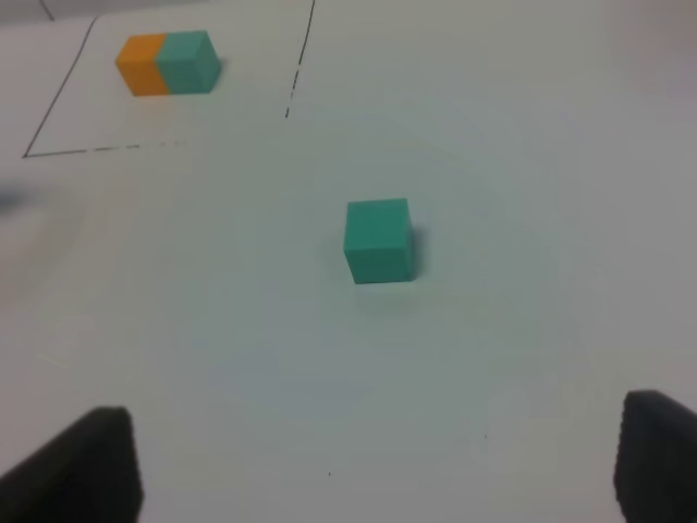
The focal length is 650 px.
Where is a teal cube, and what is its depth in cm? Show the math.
Pixel: (378, 239)
Opposite edges: (375, 200), (381, 282)
Size in pixels = sqrt((381 - 375)**2 + (282 - 200)**2) = 82 px
True size ~ 5.3 cm
Depth = focal length * true size / size in pixels = 650 * 5.3 / 82 = 42.0 cm
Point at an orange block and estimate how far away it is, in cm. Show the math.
Pixel: (136, 64)
Opposite edges: (140, 35), (143, 95)
Size in pixels = sqrt((143 - 140)**2 + (95 - 35)**2) = 60 px
True size ~ 5.4 cm
Depth = focal length * true size / size in pixels = 650 * 5.4 / 60 = 58.5 cm
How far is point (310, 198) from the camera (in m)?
0.496
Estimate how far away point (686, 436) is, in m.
0.097
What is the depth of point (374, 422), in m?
0.370
